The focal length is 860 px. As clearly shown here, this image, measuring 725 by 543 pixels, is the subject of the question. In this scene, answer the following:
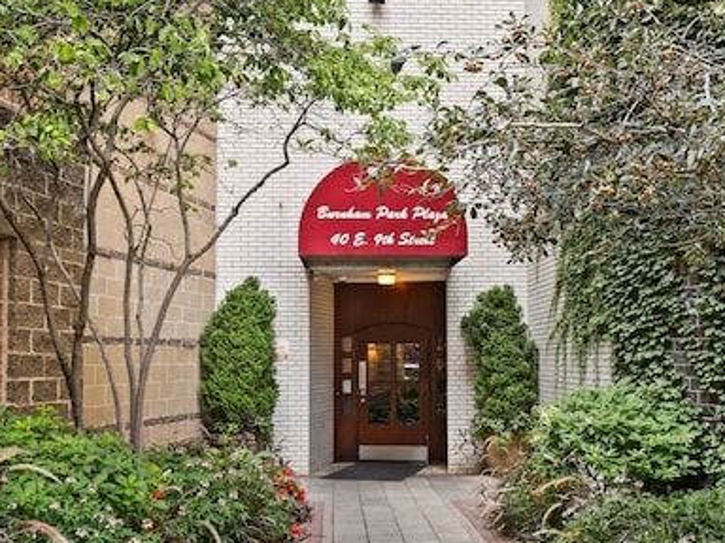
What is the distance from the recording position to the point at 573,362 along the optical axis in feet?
33.4

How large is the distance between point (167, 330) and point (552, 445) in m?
4.97

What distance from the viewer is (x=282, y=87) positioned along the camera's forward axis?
5.93 metres

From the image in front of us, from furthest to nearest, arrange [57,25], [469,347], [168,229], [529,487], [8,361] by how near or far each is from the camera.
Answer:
[469,347], [168,229], [529,487], [8,361], [57,25]

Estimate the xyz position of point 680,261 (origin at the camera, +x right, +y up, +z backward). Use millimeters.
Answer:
(2878, 91, -7799)

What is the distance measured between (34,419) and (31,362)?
1.04 m

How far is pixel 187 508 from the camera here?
526cm

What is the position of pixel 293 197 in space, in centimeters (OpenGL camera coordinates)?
(-101, 109, -1280)

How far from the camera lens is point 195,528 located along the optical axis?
526cm

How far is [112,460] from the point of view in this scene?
191 inches

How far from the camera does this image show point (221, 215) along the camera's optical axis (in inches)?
492

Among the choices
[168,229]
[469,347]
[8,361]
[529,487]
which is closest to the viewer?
[8,361]

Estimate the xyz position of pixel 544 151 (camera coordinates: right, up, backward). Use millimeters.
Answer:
(954, 624, -4551)

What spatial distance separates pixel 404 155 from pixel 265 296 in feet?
24.9

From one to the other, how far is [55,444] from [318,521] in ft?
15.0

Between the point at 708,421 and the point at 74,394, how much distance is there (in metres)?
5.29

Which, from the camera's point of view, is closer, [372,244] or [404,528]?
[404,528]

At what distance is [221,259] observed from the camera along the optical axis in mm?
12639

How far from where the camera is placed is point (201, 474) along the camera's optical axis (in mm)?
5869

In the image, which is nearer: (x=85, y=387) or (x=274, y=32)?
(x=274, y=32)

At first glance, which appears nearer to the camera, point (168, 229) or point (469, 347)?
point (168, 229)

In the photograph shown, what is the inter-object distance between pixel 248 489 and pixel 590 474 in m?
3.06

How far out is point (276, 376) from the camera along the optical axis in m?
12.5
